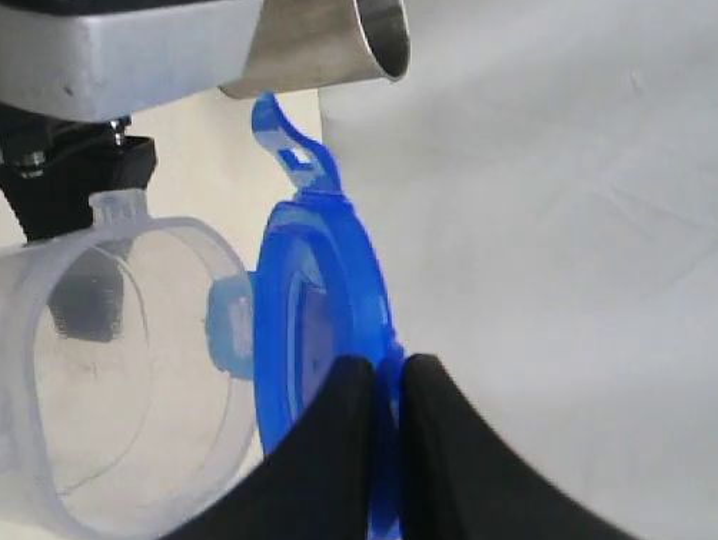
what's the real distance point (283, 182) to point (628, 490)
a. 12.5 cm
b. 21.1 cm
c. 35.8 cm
c
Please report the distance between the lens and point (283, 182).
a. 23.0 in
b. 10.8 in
a
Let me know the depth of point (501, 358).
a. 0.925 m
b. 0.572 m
b
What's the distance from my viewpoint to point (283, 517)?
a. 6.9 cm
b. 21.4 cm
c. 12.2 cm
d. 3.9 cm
a
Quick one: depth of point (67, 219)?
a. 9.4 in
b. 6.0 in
a
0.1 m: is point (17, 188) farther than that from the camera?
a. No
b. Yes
b
